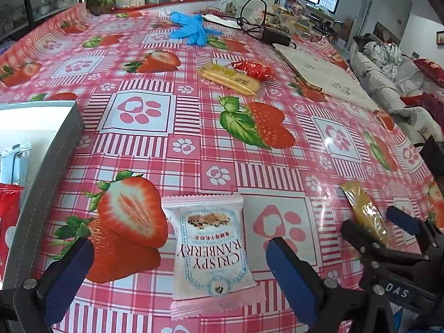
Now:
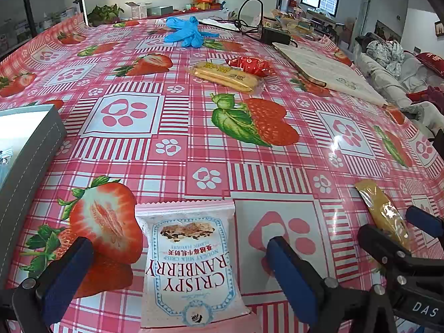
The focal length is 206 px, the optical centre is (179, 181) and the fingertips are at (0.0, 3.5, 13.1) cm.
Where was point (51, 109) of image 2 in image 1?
[73, 106]
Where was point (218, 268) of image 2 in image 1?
[234, 250]
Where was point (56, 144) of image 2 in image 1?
[77, 139]
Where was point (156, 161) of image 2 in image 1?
[173, 159]
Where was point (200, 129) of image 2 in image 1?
[210, 130]
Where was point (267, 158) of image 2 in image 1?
[267, 160]
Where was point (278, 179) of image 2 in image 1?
[277, 178]
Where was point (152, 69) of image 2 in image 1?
[161, 67]
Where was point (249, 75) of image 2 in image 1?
[252, 80]
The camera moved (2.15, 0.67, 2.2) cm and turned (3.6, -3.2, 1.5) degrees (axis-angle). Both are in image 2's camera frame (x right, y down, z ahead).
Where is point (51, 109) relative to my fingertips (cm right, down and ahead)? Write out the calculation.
Match in image 1: (73, 106)
Lens distortion: too large to triangulate
Depth: about 13.7 cm
Right of the camera: about -10.4 cm
Down from the camera: about -5.9 cm
From the fingertips = (right, down, depth) - fingertips = (-10.4, -5.9, 13.7) - (0.0, 3.5, 13.1) = (-10.4, -9.4, 0.6) cm
Between the fingers? no
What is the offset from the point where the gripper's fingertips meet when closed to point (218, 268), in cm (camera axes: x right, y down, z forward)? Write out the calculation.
Match in image 1: (234, 250)
Lens distortion: small
With the camera's turn undone = (234, 250) rotated by (-3.6, 3.2, -1.5) degrees = (250, 264)
Parallax in x = 250 - 218 = 32 px
Pixels from centre = 250 - 179 = 71 px
Depth = (focal length * move right - pixels from centre * move ahead) / parallax = (206 * 2.15 - 71 * 2.2) / 32 = (442.9 - 156.2) / 32 = 286.7 / 32 = 9.0 cm
Right of the camera: about 1.9 cm
Down from the camera: about 4.1 cm
From the fingertips = (right, down, depth) - fingertips = (1.9, 4.1, 9.0) - (0.0, 3.5, 13.1) = (1.9, 0.6, -4.1) cm
Between the fingers? maybe
